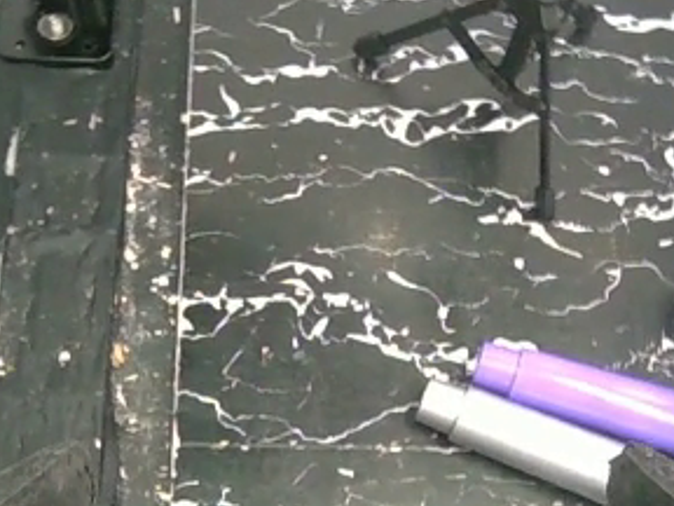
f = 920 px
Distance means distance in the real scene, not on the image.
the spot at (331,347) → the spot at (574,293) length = 149 millimeters
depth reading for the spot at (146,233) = 536 millimeters
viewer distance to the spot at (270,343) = 506 millimeters
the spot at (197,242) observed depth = 530 millimeters
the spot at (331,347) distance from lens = 508 millimeters
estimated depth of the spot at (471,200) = 561 millimeters
